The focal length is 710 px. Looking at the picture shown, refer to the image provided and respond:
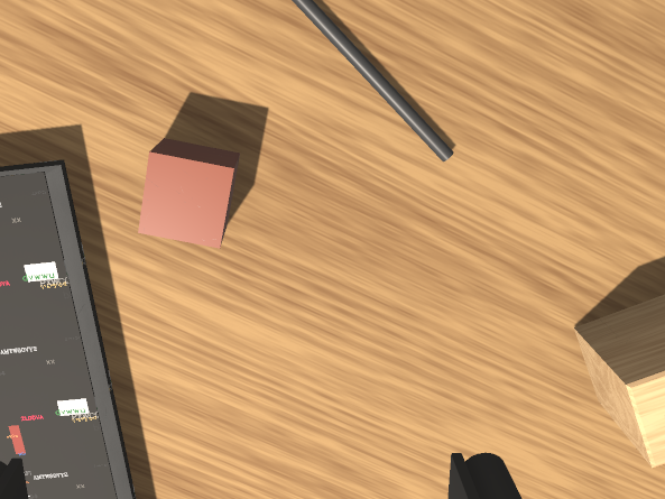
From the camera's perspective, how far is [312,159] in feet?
0.984

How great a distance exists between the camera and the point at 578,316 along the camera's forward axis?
0.329 meters

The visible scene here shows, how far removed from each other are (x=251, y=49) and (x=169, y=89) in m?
0.037

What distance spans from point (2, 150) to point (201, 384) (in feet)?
0.450

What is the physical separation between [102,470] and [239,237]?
0.123 meters

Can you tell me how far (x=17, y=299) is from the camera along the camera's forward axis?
0.934 ft

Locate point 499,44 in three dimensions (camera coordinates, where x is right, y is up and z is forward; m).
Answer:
(0.067, 0.082, 0.290)

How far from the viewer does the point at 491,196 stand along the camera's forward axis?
309 mm

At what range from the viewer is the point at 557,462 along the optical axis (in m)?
0.353

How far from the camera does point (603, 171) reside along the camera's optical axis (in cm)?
30.9

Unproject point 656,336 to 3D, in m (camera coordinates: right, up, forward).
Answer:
(0.132, -0.036, 0.300)

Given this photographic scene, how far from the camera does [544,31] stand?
28.9 cm

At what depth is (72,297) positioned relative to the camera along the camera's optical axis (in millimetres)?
286

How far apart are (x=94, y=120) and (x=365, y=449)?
0.651 ft
